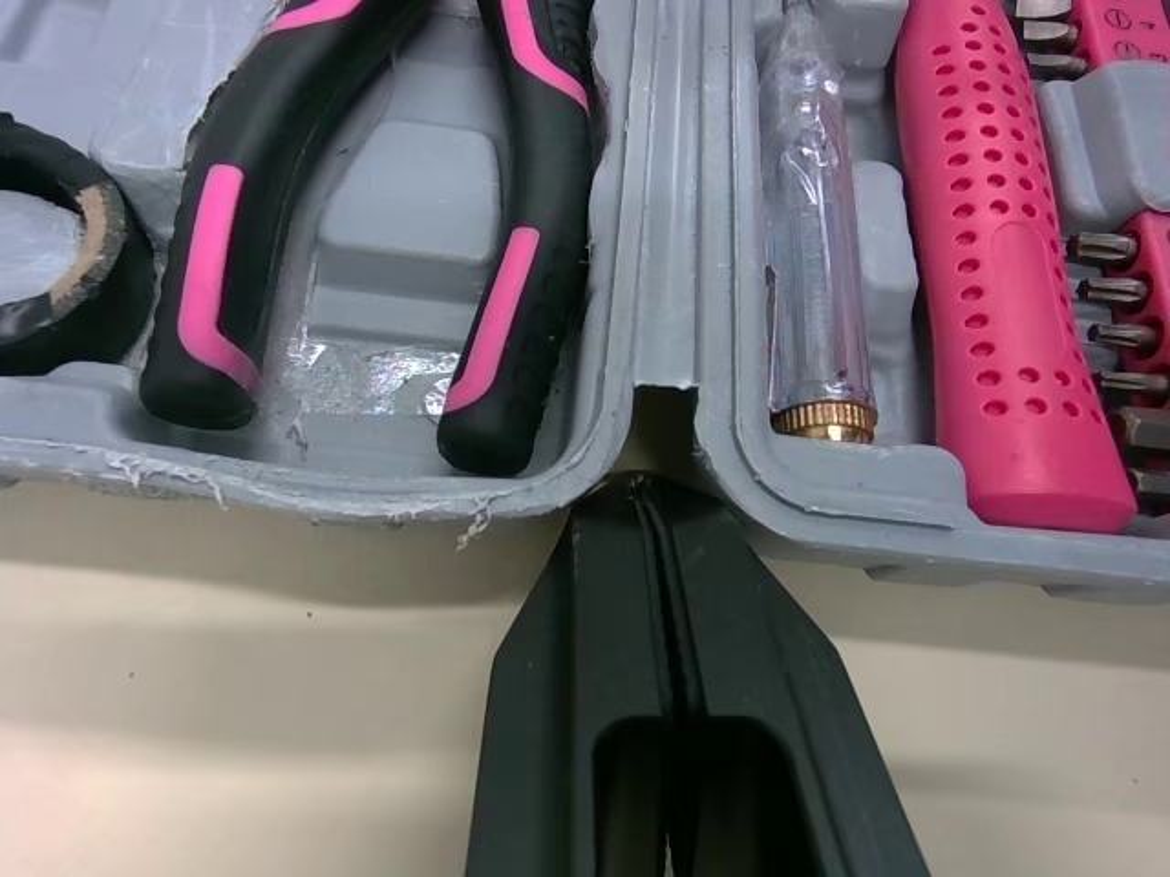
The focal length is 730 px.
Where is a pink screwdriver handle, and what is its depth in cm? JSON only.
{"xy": [997, 276], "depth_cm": 10.0}
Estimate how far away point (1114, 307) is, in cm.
10.8
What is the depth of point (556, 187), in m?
0.098
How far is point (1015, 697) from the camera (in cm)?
9.7
